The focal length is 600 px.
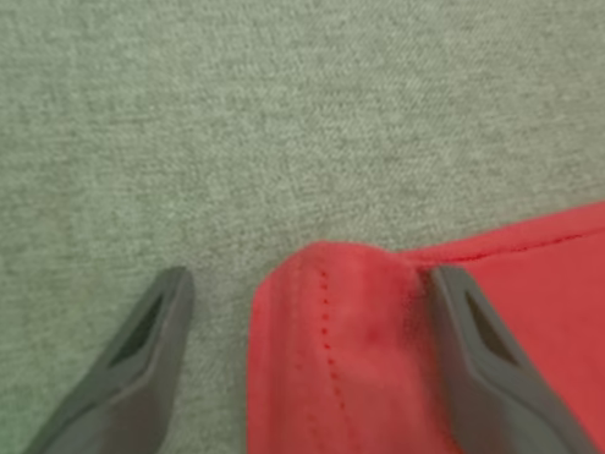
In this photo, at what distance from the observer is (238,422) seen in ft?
0.30

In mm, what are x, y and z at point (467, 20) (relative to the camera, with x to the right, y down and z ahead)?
(35, -44, 126)

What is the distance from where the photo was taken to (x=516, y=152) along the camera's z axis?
0.389ft

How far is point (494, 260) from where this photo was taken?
0.357ft

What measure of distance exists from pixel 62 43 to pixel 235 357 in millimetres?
60

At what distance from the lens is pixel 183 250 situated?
0.10 m

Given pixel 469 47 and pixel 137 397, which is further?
pixel 469 47

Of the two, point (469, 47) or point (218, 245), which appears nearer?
point (218, 245)

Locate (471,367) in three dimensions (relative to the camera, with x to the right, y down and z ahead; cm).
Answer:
(2.3, 2.0, 8.2)

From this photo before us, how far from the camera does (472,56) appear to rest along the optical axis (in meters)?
0.12

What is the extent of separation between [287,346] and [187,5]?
6.4cm

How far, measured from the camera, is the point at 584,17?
136 millimetres

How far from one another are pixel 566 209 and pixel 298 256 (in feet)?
0.18

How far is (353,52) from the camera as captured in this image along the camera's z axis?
0.12 metres

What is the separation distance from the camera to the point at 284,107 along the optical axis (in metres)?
0.11

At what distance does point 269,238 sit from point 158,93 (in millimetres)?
31

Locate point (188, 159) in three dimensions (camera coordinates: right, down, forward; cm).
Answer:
(-1.9, -1.1, 10.0)

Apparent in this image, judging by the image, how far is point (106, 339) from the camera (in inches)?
3.49

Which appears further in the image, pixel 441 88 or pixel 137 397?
pixel 441 88

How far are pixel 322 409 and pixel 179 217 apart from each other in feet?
0.12

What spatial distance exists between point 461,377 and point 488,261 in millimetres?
31
